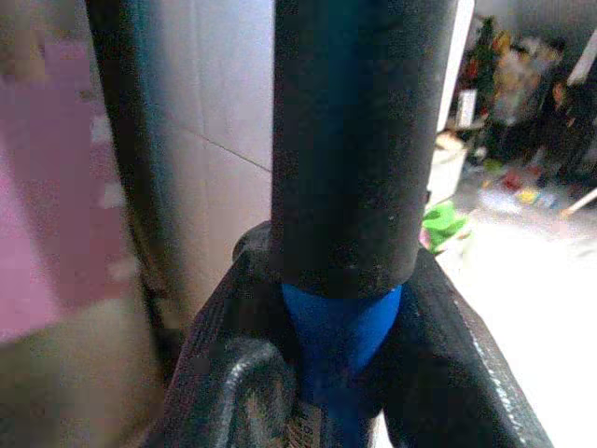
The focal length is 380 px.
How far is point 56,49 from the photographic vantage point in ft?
1.55

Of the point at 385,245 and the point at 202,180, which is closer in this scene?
the point at 385,245

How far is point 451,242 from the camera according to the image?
91.5 centimetres

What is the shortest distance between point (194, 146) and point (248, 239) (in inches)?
21.86

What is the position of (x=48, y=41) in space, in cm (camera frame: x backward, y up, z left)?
(-46.5, 21.6, 30.5)

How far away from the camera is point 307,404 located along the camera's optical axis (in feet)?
0.23

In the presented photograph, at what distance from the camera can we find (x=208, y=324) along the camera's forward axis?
6.3cm

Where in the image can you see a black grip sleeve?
[344, 140]

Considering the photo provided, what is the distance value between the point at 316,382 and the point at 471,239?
98.5 cm

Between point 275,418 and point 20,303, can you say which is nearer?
point 275,418

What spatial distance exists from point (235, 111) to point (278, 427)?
454 mm

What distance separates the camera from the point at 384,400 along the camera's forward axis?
0.231ft

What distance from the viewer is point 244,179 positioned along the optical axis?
0.51 meters

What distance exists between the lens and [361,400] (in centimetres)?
6.9

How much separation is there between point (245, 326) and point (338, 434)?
0.03 m

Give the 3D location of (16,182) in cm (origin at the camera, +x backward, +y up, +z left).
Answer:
(-48.9, 4.6, 36.3)

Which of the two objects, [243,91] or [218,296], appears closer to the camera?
[218,296]

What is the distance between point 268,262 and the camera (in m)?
0.07
